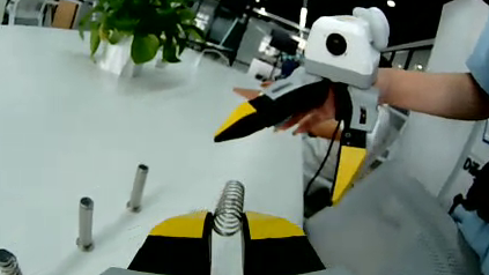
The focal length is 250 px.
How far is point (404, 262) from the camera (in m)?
0.16
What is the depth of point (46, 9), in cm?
270.7
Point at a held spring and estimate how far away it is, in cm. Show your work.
Location: (230, 209)
Opposite edges: (215, 207), (243, 209)
Size in the image = sqrt((243 - 215)^2 + (209 - 207)^2) = 28 px
Actual size: about 1.5 cm
Depth = focal length * actual size / size in the image = 250 * 1.5 / 28 = 13.4 cm
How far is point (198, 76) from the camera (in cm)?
107.2
